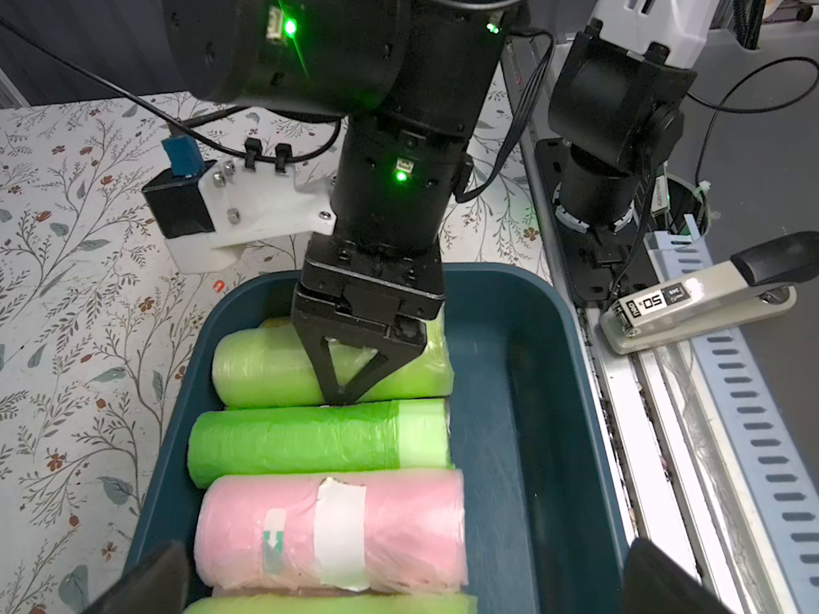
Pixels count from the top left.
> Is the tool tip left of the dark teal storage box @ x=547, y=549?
yes
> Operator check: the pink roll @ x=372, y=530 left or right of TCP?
left
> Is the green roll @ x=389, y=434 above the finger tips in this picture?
yes
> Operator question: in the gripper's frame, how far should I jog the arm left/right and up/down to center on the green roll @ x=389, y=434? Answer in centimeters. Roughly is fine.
left: 1 centimeter; down: 8 centimeters
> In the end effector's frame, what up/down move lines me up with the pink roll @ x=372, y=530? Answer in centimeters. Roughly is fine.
down: 9 centimeters
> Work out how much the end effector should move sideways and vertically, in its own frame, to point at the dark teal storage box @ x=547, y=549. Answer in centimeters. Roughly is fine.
right: 9 centimeters; down: 15 centimeters
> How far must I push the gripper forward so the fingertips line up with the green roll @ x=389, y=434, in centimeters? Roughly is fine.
about 12 centimeters
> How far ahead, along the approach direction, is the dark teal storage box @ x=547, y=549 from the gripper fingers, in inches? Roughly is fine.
about 5 inches
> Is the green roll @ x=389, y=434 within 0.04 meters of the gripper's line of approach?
no
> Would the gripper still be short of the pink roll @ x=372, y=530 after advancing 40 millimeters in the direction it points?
yes
